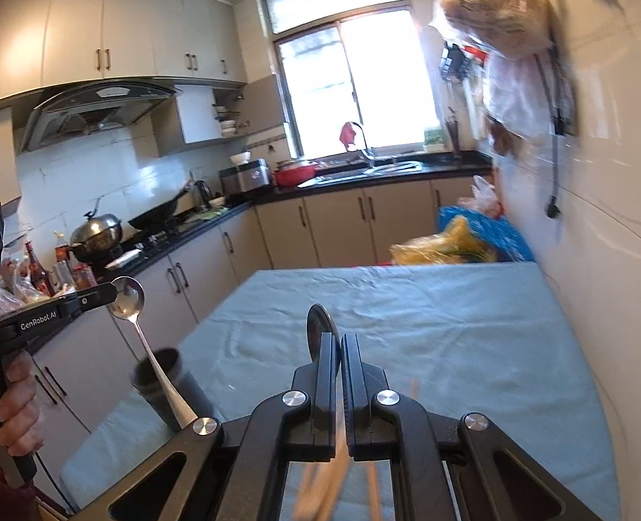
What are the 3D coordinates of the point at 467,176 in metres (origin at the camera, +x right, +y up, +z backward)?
(0.740, 0.432, -1.268)

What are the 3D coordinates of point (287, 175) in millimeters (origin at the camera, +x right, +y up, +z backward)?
(-231, 578, -1886)

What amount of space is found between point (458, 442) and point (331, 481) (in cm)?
23.7

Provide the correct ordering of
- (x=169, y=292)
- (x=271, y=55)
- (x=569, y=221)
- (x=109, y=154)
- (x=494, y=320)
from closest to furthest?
(x=494, y=320) < (x=569, y=221) < (x=169, y=292) < (x=109, y=154) < (x=271, y=55)

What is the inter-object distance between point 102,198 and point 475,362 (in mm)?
1813

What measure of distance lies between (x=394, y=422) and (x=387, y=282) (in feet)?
1.70

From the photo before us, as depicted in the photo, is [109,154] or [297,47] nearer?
[109,154]

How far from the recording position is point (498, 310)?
400 millimetres

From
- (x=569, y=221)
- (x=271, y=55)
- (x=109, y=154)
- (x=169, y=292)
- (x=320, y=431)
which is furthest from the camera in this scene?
(x=271, y=55)

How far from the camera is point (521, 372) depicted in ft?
0.91

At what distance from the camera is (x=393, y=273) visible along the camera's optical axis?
1.974 feet

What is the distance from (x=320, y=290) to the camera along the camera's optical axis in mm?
606

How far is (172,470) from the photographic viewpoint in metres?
0.05

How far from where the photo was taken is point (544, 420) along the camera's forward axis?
0.669 feet

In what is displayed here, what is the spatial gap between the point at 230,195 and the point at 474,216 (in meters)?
1.49

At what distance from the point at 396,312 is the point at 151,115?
2.00 meters

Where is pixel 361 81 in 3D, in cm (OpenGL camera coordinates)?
(28.8, 132.7, -179.3)

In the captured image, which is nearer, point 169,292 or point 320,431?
point 320,431

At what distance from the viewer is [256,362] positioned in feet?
1.42

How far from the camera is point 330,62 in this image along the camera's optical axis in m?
1.84

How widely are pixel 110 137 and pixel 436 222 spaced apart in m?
1.99

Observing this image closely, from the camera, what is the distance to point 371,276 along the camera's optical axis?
609 millimetres
